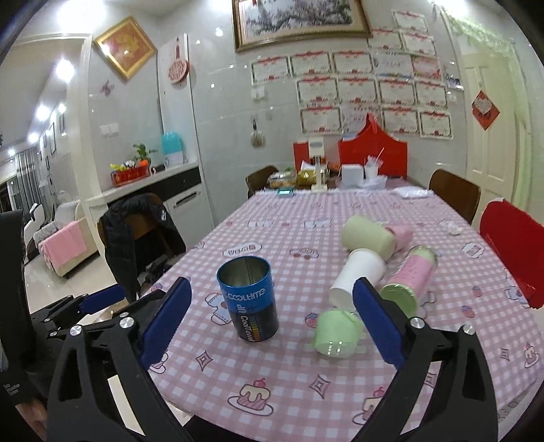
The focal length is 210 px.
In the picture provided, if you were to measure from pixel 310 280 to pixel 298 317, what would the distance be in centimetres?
9.1

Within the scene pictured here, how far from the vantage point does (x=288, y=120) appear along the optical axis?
1.274 metres

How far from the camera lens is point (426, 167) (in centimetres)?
109.9

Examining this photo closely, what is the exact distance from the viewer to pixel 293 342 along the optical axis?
0.255 m

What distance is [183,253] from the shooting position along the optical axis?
45.72 inches

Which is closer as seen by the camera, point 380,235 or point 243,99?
point 380,235

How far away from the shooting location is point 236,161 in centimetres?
149.9

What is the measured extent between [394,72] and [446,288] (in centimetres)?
134.7

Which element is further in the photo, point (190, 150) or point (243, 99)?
point (190, 150)

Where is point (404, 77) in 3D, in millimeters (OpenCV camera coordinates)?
(865, -933, 905)

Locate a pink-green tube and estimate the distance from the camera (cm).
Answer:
[410, 277], 24.0 cm

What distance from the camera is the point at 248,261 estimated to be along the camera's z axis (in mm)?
271

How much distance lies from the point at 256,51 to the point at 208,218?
137.7 cm

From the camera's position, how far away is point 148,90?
127.4cm

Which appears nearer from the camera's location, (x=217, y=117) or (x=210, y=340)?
(x=210, y=340)

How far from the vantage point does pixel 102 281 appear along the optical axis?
63.12 inches

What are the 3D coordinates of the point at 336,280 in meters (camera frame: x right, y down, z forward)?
(0.100, 0.089, 0.300)

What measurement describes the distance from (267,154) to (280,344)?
1.324 metres
